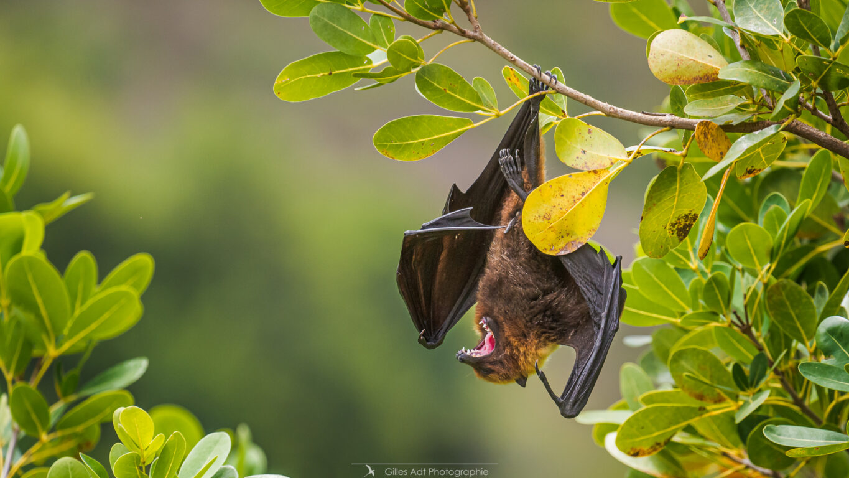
[request] Length of the green leaf at column 418, row 135 (longest side)?
[reply] 0.07 meters
[request] For my depth test, please say which of the green leaf at column 418, row 135 and the thin twig at column 776, row 370 is the farther object.
[reply] the thin twig
[request] What's the 3D distance the green leaf at column 418, row 135 to the fruit bat at column 512, row 276?
[reply] 0.12 meters
[request] how wide the green leaf at column 418, row 135 is?
[reply] 0.03 meters
